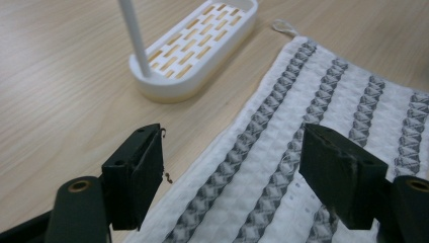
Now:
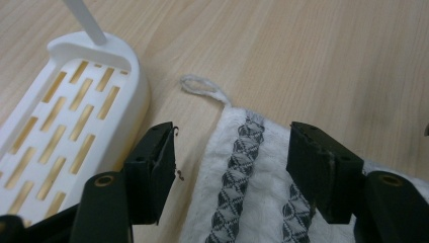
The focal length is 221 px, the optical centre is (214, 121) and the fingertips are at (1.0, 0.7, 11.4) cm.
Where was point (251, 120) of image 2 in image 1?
[309, 42]
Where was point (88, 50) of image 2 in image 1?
out of view
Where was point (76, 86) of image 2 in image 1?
[219, 12]
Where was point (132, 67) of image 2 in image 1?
[253, 4]
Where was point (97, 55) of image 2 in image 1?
[233, 0]
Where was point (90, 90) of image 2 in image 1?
[226, 15]
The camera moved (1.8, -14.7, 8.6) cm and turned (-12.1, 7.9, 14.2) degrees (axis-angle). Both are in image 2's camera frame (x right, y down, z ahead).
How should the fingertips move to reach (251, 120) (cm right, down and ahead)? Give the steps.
In image 1: (309, 42)
Lens distortion: small
Corrected for the turn = (309, 42) rotated by (12.1, -7.9, -14.2) degrees = (254, -30)
Shift in y = -30 - 120 = -150 px
Pixels from centre = -30 - 121 = -151 px
Depth = (focal length * move down - pixels from centre * move ahead) / shift = (221 * (-14.7) - (-151) * 8.6) / (-150) = (-3248.7 - (-1298.6)) / (-150) = -1950.1 / (-150) = 13.0 cm
Right of the camera = (x - centre x) * depth / focal length = (251 - 214) * 13.0 / 221 = 2.2 cm
Down from the camera = (y - centre y) * depth / focal length = (120 - 121) * 13.0 / 221 = -0.1 cm
Offset = (right, down, depth) - fingertips = (2.2, -0.1, 13.0) - (1.0, 0.7, 11.4) = (1.2, -0.8, 1.6) cm
Between the fingers? no
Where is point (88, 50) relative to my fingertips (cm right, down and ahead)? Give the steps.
In image 1: out of view, so can't triangulate
Depth: about 12.6 cm
Right of the camera = (x - centre x) * depth / focal length = (88 - 214) * 12.6 / 221 = -7.2 cm
Down from the camera = (y - centre y) * depth / focal length = (50 - 121) * 12.6 / 221 = -4.0 cm
Offset = (right, down, depth) - fingertips = (-7.2, -4.0, 12.6) - (1.0, 0.7, 11.4) = (-8.2, -4.7, 1.2) cm
Between the fingers? no
